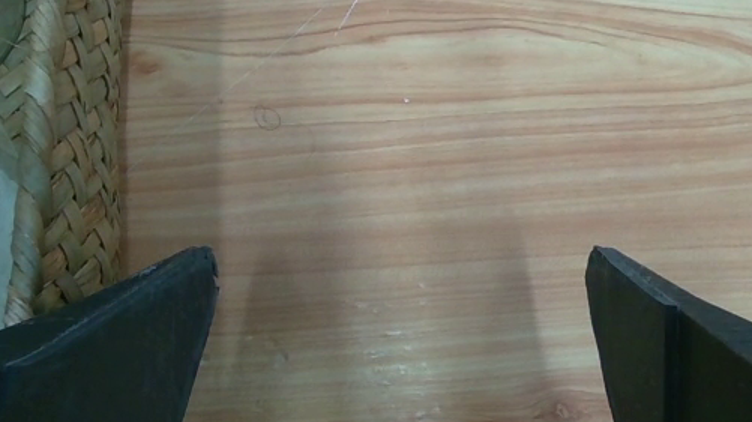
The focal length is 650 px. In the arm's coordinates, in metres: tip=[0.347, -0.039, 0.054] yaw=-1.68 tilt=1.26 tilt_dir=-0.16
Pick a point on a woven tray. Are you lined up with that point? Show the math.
Woven tray: at (51, 92)
Spot straight below the gripper: (380, 298)
Gap right in the picture ≈ -0.080 m
Gap up in the picture ≈ 0.034 m
Picture right, in the arm's axes = (cos(yaw), sin(yaw)) = (cos(-1.68), sin(-1.68)) = (-0.109, -0.994)
Picture up, in the arm's axes = (-sin(yaw), cos(yaw)) = (0.994, -0.109)
Move = gap right * picture right + gap up * picture up = -0.080 * (-0.109, -0.994) + 0.034 * (0.994, -0.109) = (0.043, 0.076) m
Goal = tip + move = (0.347, -0.039) + (0.043, 0.076) = (0.390, 0.037) m
Length of the move = sqrt(0.043^2 + 0.076^2) = 0.087 m
Lined up (within 0.02 m)? 0.087 >= 0.02, so no
